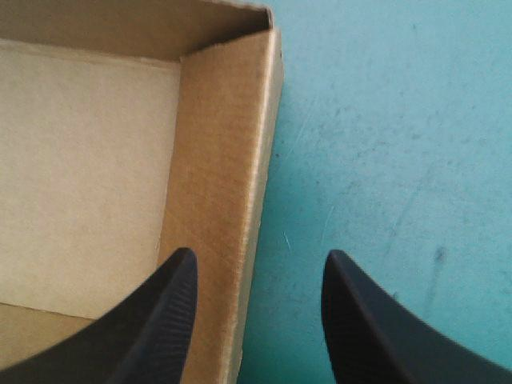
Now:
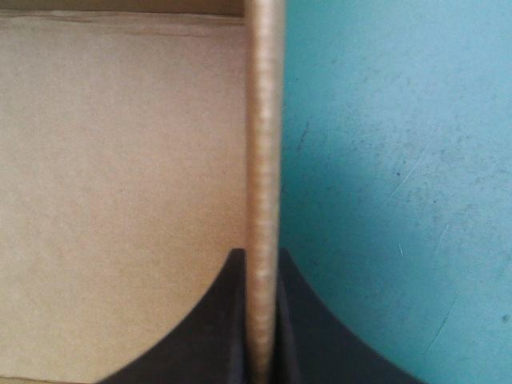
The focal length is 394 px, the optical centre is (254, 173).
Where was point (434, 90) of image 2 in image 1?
[307, 56]
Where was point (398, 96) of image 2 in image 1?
hidden
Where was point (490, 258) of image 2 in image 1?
[376, 236]
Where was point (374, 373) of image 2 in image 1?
on the gripper
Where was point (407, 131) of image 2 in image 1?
[283, 105]
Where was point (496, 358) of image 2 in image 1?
hidden
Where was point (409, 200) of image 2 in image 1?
[291, 184]
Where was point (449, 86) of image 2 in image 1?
[323, 49]
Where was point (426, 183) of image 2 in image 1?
[307, 163]
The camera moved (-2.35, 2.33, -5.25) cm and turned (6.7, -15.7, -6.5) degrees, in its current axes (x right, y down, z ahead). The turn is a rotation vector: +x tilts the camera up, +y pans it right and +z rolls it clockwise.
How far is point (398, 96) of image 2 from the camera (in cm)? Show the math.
Match in image 1: hidden, so can't triangulate
Depth: about 30.4 cm
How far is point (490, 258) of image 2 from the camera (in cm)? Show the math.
Match in image 1: (376, 236)
Lens distortion: small
Without the rotation = (376, 236) rotated by (-6.7, 15.7, 6.5) degrees = (502, 320)
Disparity in y = 320 - 258 = 62 px
Pixels from centre = 320 - 173 = 147 px
Depth = (focal length * move down - pixels from centre * move ahead) / disparity = (394 * 2.33 - 147 * (-5.25)) / 62 = (918.02 - (-771.75)) / 62 = 1689.77 / 62 = 27.3 cm
